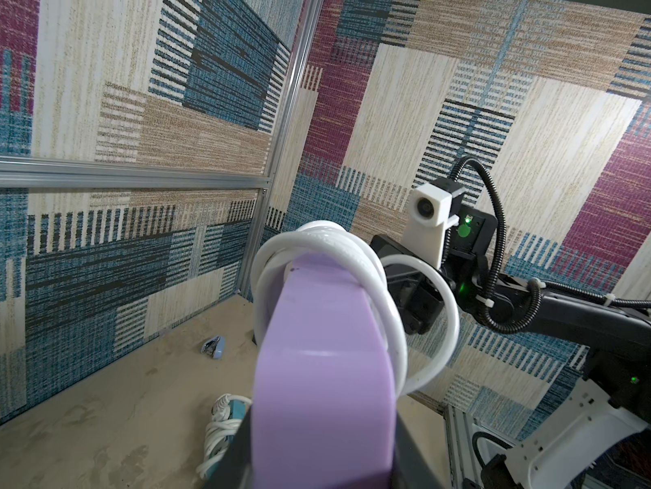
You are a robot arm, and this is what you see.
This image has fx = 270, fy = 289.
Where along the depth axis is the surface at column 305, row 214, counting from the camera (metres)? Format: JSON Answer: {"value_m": 0.848}
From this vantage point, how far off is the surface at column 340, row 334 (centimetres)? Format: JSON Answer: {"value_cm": 7.8}
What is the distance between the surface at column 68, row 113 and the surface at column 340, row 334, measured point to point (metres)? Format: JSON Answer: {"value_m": 0.478}
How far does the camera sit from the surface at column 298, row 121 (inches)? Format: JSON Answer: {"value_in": 31.8}
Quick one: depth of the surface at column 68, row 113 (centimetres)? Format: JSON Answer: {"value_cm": 35.3}
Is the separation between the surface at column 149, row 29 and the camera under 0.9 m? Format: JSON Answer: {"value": true}
